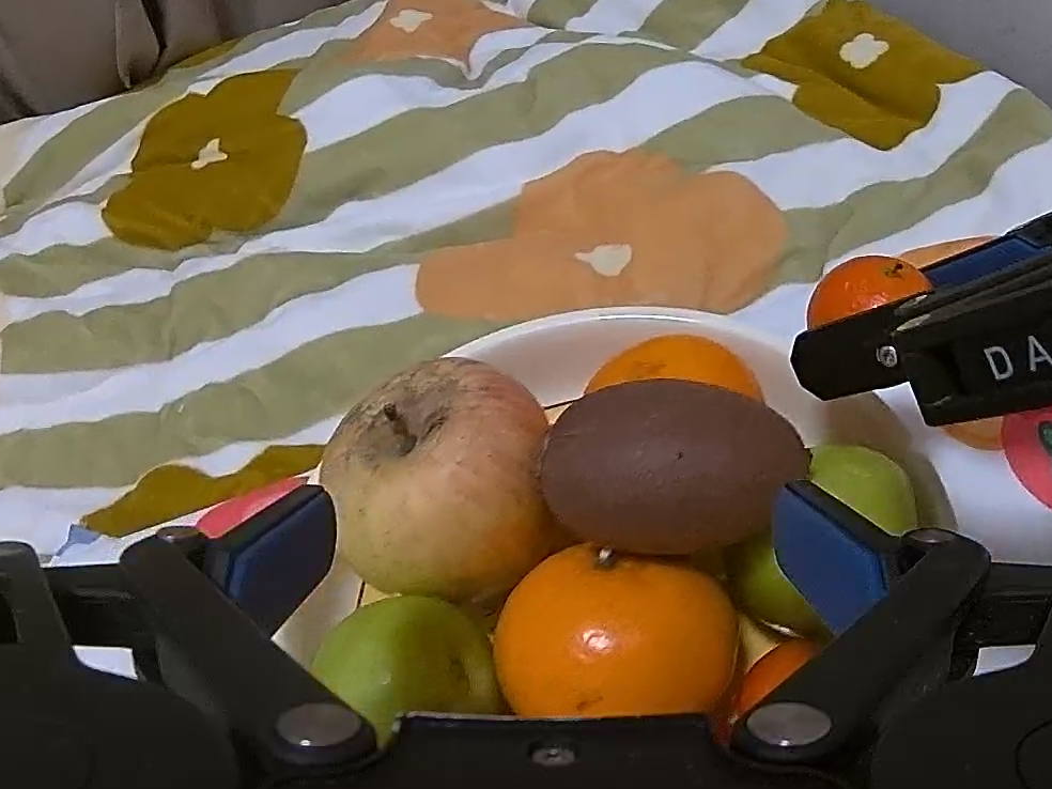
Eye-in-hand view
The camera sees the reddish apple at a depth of 204 millimeters.
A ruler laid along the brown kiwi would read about 64 millimeters.
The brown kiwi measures 44 millimeters across.
